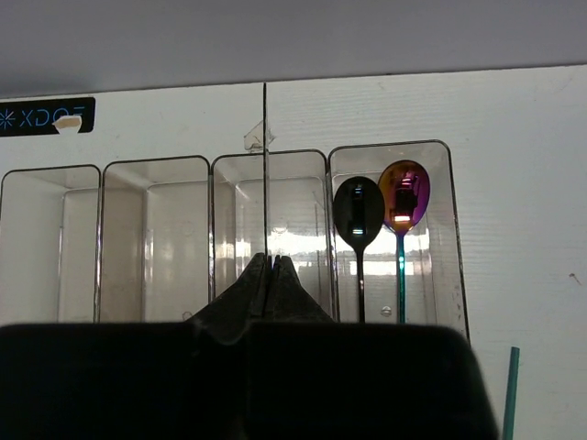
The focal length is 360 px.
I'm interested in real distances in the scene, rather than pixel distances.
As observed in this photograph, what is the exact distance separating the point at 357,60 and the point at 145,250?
233 millimetres

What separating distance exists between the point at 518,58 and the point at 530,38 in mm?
25

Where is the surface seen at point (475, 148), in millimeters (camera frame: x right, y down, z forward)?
(151, -60, 285)

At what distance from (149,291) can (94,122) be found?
16.3cm

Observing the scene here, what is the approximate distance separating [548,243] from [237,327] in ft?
0.93

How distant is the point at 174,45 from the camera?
0.872ft

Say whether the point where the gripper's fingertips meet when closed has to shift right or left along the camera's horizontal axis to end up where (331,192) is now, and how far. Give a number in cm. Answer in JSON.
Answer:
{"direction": "right", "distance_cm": 3.9}

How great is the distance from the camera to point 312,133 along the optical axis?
0.30 metres

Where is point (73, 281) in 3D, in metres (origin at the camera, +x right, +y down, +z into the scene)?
(-0.182, 0.050, 0.305)

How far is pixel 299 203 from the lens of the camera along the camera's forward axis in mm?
295

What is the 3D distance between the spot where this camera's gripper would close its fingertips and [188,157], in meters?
0.13

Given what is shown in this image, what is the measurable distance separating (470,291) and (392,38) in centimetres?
19.6

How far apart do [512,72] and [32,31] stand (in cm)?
36.4

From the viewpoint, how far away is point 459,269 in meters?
0.24

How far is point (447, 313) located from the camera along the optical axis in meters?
0.27

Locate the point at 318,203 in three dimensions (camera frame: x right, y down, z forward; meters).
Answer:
(0.026, -0.017, 0.293)

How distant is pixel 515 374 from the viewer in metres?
0.26

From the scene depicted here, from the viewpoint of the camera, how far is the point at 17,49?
0.27 m

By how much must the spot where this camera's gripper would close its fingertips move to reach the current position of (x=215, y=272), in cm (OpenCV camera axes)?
(-5.2, 2.3, 14.0)

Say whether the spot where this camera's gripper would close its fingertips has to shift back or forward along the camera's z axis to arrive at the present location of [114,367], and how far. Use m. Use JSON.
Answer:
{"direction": "back", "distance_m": 0.118}

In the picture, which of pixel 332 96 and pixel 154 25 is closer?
pixel 154 25

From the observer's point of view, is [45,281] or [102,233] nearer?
[102,233]

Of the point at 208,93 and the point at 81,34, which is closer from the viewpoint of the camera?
the point at 81,34

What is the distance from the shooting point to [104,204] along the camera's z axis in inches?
9.81

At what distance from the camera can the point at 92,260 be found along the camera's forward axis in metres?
0.31
